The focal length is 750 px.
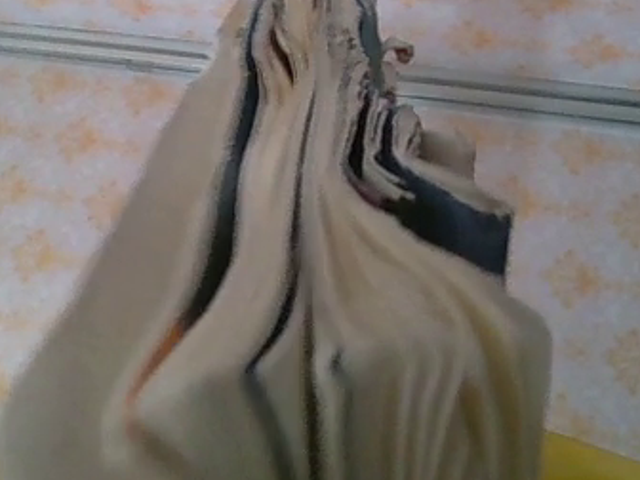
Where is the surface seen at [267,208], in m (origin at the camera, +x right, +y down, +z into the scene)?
(-0.005, -0.003, 0.075)

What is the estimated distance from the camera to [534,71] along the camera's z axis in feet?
2.55

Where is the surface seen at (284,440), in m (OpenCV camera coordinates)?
(-0.003, 0.017, 0.065)

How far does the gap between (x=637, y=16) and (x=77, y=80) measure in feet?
2.02

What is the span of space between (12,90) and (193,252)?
899mm

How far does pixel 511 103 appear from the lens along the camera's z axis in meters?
0.79

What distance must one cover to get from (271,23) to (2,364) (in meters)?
0.77

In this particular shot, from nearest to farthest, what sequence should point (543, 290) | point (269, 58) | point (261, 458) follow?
1. point (261, 458)
2. point (269, 58)
3. point (543, 290)

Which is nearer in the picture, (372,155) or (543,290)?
(372,155)

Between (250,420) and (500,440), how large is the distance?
0.02 m

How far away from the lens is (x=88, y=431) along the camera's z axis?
65 mm

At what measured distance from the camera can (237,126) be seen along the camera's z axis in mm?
80

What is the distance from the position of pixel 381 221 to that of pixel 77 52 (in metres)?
0.87

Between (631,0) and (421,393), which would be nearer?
(421,393)

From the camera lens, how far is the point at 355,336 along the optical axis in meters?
0.07

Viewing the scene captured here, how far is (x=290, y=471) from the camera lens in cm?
6.5

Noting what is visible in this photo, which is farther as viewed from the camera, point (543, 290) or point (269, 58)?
point (543, 290)

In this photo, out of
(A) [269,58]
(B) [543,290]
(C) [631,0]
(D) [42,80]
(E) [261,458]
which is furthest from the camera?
(D) [42,80]

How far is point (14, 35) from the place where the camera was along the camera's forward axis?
2.875 feet

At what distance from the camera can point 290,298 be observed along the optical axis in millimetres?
69

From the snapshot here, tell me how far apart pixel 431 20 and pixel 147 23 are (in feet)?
1.07

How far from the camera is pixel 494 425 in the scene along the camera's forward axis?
0.219 feet

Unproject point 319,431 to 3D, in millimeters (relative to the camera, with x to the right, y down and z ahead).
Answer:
(0, 16, 65)
